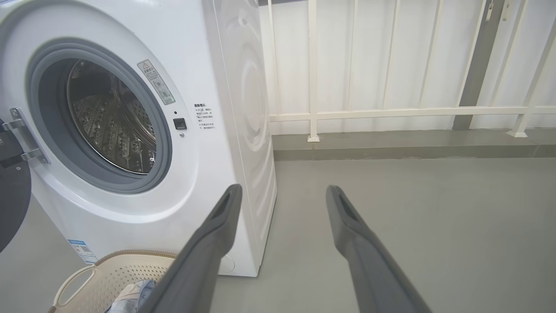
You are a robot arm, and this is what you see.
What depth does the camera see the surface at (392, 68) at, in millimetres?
It's roughly 1083mm from the lens.
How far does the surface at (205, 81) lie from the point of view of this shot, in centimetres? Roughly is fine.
It's roughly 35cm from the lens.
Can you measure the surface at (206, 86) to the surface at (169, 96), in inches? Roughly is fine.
Around 3in.
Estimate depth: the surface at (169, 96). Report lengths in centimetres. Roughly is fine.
Somewhere near 39cm.
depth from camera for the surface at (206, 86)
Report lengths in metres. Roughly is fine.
The surface at (206, 86) sits about 0.36m away.
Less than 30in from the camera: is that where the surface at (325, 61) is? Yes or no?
No.
